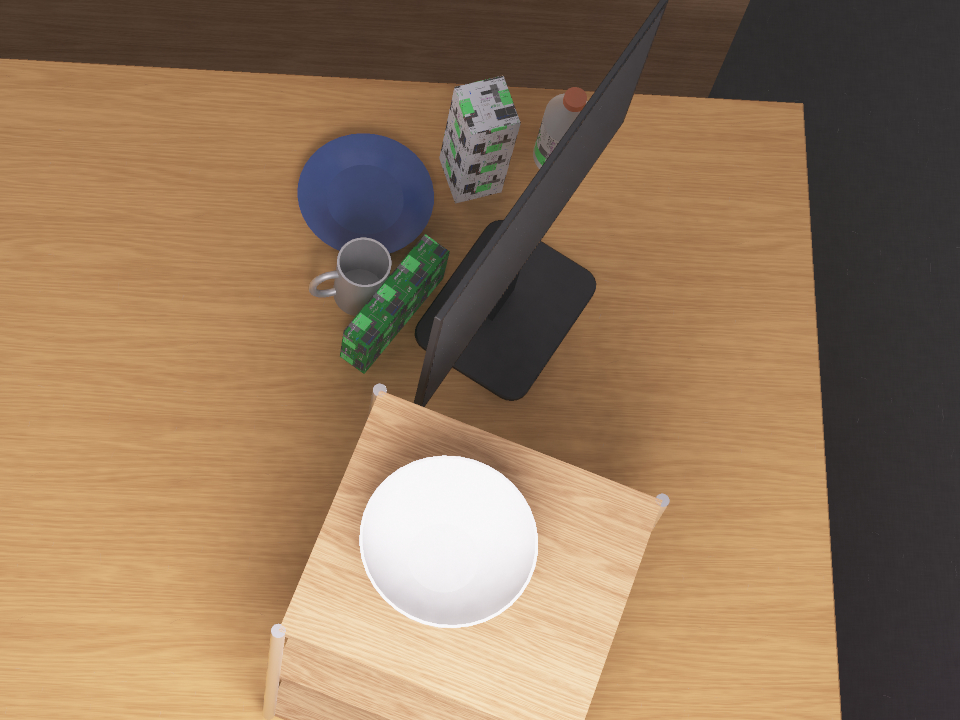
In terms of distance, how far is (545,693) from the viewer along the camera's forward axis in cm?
233.8

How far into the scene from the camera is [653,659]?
276.8 centimetres

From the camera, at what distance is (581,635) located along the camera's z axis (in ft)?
7.762

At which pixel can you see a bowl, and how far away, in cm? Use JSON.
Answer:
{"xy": [448, 541], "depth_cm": 238.4}

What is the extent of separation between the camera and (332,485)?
2805mm

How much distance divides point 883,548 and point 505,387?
934 millimetres

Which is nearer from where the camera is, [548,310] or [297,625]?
[297,625]

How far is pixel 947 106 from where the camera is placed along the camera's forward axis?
12.626 feet

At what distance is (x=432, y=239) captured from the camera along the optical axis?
9.359 feet

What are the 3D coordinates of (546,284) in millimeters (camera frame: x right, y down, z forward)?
(88, -100, 2933)

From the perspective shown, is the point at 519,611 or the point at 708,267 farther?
the point at 708,267

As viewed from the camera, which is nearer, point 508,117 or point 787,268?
point 508,117

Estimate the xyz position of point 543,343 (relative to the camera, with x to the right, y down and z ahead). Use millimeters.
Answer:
(83, -22, 2901)

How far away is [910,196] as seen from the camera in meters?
3.773

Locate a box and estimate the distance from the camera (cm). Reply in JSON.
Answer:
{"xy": [479, 139], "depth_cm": 281.0}

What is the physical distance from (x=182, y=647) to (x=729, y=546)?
705mm

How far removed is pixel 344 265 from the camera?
9.463ft

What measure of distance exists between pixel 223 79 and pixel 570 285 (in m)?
0.551

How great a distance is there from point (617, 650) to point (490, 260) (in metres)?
0.575
